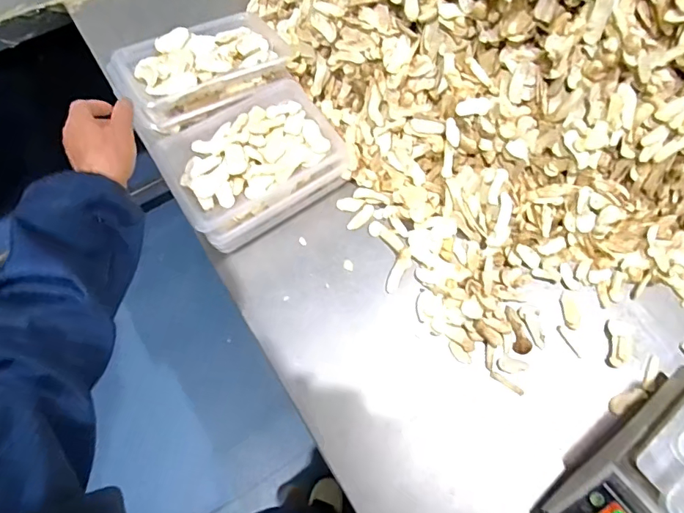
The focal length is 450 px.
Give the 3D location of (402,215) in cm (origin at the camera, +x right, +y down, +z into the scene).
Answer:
(8.6, -5.9, 63.5)

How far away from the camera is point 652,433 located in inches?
17.97

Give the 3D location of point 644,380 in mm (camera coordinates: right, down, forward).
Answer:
(387, 159, 553)

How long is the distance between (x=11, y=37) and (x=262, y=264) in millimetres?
655

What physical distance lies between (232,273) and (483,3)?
18.28 inches

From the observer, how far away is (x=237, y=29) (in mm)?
654

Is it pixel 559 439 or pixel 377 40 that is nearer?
pixel 559 439

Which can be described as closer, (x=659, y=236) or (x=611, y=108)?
(x=611, y=108)

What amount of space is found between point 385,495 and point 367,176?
1.367 feet

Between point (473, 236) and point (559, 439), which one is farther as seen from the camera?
point (473, 236)

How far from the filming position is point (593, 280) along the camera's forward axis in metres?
0.599

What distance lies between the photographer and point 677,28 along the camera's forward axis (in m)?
0.497

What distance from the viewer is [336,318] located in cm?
59.9

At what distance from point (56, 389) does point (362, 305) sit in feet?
1.198

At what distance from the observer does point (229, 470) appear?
1206 mm

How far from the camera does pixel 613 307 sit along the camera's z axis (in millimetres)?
589

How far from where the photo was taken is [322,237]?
2.108 ft

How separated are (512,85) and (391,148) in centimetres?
17.3

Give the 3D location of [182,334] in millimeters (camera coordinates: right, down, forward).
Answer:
(-451, 222, 1313)

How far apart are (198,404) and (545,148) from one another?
1.116m

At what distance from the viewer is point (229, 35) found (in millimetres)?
646
